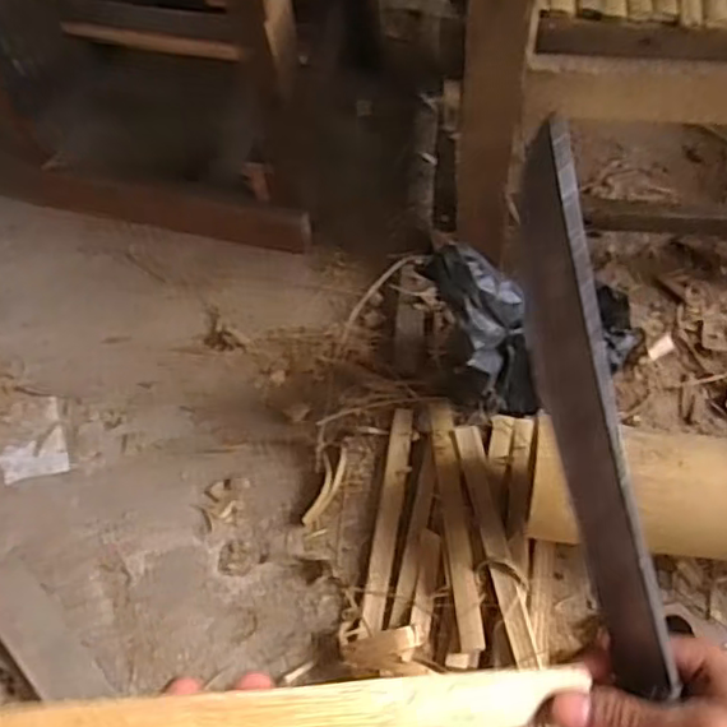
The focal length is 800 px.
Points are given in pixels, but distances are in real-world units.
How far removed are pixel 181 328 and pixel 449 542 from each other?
41.9cm

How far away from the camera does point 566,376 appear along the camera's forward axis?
321 mm

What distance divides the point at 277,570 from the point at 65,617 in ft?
0.679

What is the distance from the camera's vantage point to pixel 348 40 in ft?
3.679

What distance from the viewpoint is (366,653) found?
72.1 centimetres

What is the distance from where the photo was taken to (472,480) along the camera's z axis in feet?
2.668

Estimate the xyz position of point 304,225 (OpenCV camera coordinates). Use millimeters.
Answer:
(-65, -159, 1022)

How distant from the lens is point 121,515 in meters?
0.864

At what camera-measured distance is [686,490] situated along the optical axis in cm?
68.4

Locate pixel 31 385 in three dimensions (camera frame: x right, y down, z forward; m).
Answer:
(-0.367, 0.035, 0.954)

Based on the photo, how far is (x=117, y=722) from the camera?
24.3 centimetres

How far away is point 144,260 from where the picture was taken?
41.16 inches

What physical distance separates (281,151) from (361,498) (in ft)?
1.413

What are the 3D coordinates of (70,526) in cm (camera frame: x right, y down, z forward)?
(-30.0, 17.7, 85.9)

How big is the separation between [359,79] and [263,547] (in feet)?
2.196

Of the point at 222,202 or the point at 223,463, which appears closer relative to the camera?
the point at 223,463

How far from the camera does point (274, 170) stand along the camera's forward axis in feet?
3.329

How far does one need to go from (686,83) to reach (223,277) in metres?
0.562

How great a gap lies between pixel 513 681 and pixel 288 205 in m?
0.797
